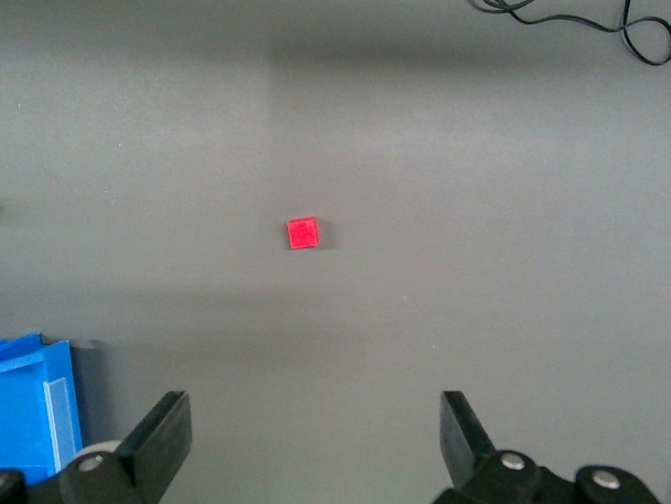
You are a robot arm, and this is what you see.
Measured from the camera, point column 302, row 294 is 62.3 cm away.
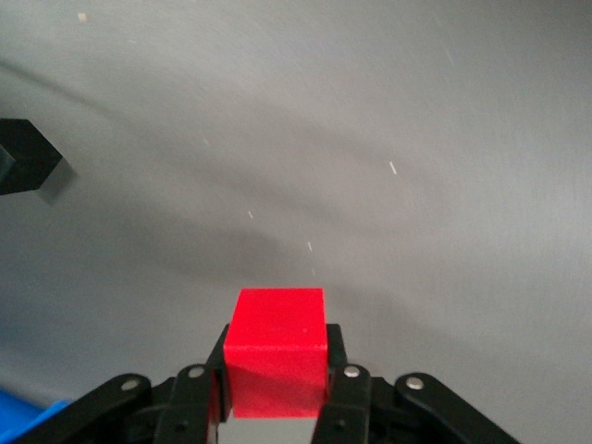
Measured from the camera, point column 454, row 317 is 22.3 cm away.
